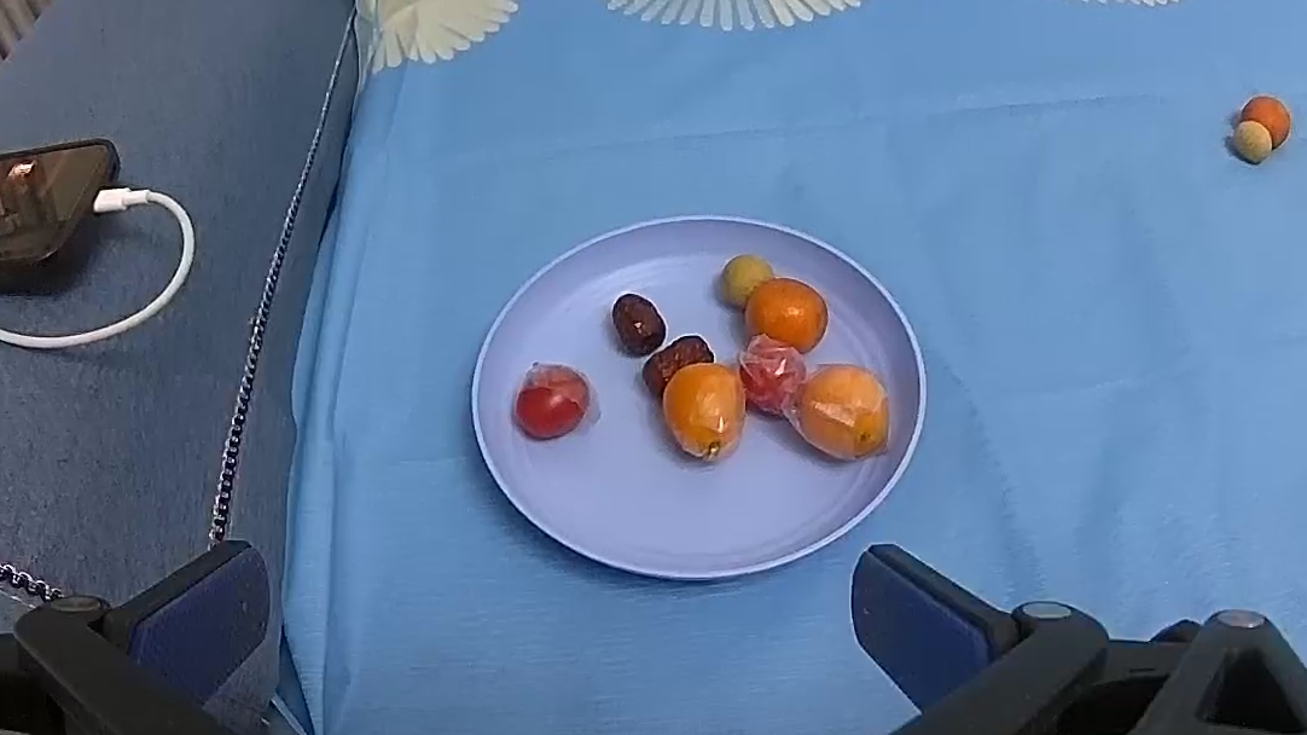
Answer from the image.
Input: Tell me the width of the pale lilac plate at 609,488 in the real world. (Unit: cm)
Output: 20 cm.
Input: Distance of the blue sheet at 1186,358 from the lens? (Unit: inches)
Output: 15 in.
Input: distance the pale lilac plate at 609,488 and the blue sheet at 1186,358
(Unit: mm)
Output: 297 mm.
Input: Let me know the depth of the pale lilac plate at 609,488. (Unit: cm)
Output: 38 cm.
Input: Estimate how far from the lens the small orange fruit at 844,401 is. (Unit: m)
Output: 0.36 m.
